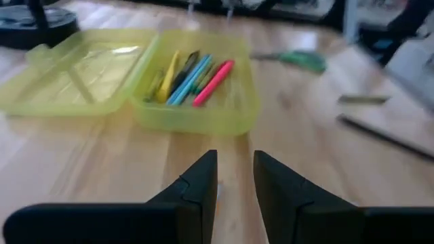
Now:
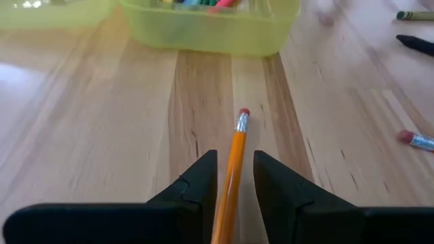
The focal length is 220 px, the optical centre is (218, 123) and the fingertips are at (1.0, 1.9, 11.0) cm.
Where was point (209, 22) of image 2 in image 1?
[194, 115]
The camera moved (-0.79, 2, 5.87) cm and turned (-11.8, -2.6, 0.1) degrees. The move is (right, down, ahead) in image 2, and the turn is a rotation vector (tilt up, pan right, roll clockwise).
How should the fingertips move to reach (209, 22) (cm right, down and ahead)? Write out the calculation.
Match in image 1: (194, 115)
Lens distortion: small
Without the rotation = (194, 115) rotated by (11.8, 2.6, -0.1) degrees = (203, 69)
Disparity in y = 69 - 22 = 47 px
Pixels from centre = 69 - 123 = -54 px
Depth = (focal length * move down - pixels from centre * move ahead) / disparity = (220 * 2 - (-54) * 5.87) / 47 = (440 - (-316.98)) / 47 = 756.98 / 47 = 16.1 cm
Right of the camera = (x - centre x) * depth / focal length = (209 - 218) * 16.1 / 220 = -0.7 cm
Down from the camera = (y - centre y) * depth / focal length = (22 - 123) * 16.1 / 220 = -7.4 cm
From the fingertips = (right, down, depth) - fingertips = (-0.7, -7.4, 16.1) - (1.0, 1.9, 11.0) = (-1.7, -9.3, 5.1) cm
Between the fingers? no
